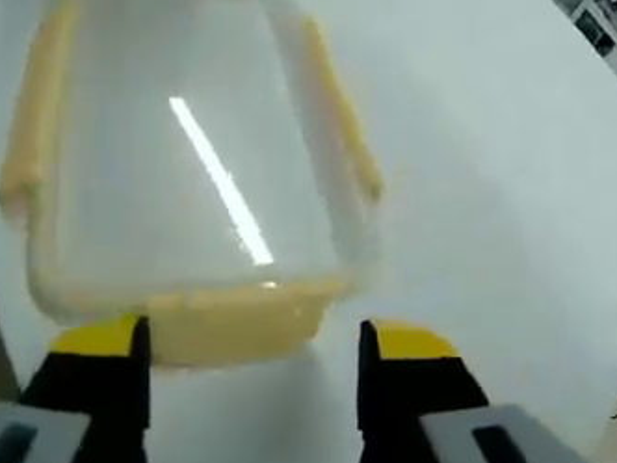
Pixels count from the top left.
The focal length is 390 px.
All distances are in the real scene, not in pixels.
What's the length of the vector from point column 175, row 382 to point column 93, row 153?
~94 millimetres
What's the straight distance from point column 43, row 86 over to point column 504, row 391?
~269 millimetres
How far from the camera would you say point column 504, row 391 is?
~176 millimetres
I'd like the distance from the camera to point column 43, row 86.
~135 millimetres
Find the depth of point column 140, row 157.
~146 millimetres
